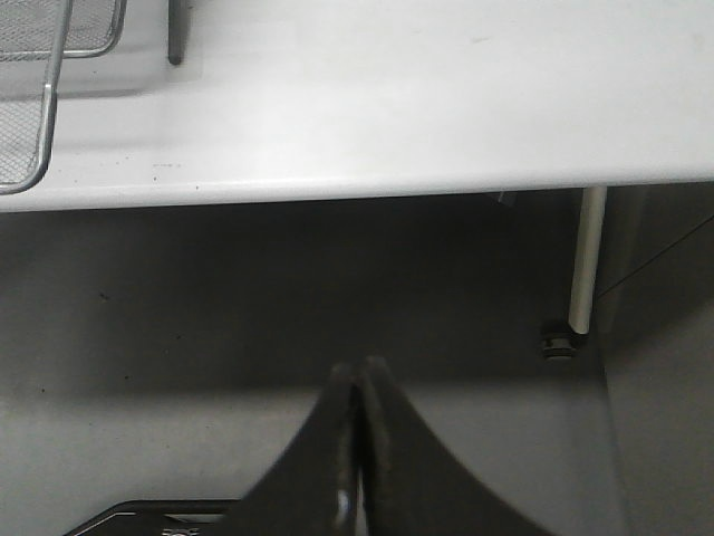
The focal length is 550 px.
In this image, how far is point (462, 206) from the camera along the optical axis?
109.8cm

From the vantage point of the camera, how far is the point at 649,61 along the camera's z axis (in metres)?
0.43

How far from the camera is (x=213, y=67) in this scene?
0.44 meters

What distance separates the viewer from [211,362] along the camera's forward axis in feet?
3.53

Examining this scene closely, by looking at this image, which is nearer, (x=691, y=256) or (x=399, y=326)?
(x=691, y=256)

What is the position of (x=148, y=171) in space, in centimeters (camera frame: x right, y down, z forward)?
(-15.0, -6.1, 40.6)

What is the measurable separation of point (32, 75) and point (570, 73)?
420mm

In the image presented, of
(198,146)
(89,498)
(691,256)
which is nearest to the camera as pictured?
(198,146)

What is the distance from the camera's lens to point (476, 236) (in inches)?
43.15

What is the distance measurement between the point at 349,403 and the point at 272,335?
100.8 cm

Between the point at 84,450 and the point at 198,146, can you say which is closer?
the point at 198,146

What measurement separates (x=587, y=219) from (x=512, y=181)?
341 mm

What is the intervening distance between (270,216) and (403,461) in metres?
1.08

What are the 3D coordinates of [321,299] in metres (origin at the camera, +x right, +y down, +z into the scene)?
(-0.062, 0.089, 1.085)

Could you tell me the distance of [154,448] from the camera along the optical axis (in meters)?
1.04

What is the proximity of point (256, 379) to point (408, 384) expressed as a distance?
293 millimetres

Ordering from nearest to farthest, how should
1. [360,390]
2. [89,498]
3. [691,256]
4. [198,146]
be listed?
[360,390] < [198,146] < [691,256] < [89,498]

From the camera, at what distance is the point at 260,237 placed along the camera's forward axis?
1.13m

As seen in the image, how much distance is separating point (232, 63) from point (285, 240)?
70.1 cm

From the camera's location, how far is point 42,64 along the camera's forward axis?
0.44m

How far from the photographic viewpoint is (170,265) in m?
1.14

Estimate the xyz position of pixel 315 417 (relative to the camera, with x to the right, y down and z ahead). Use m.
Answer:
(-0.006, 0.026, 0.088)

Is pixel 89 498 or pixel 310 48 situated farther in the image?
pixel 89 498
